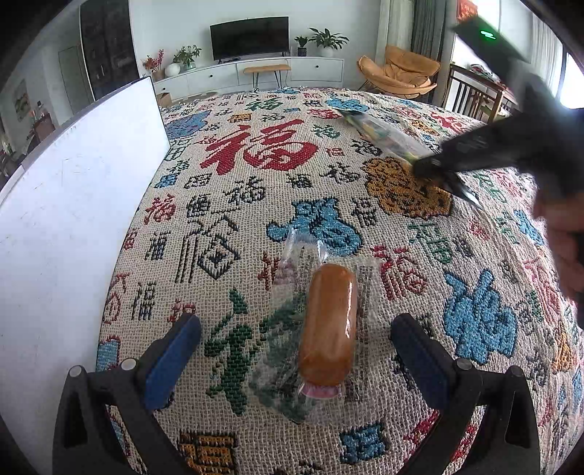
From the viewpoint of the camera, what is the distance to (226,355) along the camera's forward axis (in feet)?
0.32

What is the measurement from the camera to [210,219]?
6.02 inches

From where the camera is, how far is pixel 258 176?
0.600 ft

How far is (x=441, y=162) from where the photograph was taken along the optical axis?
14.4 cm

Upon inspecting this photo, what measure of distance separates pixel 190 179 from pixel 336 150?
0.470ft

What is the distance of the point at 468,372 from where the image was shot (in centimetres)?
4.8

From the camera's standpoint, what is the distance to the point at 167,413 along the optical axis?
73mm

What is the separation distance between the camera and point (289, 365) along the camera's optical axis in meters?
0.09

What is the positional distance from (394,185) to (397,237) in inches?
2.40

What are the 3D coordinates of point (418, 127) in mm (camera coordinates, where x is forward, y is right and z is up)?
(277, 193, 173)

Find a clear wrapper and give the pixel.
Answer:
[328,321]

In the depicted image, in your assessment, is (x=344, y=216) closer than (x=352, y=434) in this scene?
No

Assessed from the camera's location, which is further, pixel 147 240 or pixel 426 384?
pixel 147 240

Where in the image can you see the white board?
(73,219)

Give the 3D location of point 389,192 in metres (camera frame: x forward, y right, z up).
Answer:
(0.170, 0.079, 0.038)

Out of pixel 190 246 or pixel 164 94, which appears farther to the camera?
pixel 164 94

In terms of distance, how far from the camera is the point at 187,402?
79 millimetres

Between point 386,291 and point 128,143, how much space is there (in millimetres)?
226

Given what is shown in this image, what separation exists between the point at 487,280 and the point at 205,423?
19.7 centimetres
